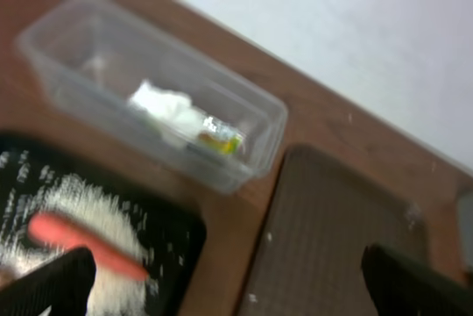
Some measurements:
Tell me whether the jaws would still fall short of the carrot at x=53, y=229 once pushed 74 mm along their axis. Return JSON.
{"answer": true}
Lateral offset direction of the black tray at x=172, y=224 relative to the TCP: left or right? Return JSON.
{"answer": "left"}
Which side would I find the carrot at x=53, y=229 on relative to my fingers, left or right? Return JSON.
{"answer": "left"}
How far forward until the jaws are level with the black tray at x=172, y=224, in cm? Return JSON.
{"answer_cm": 22.3}
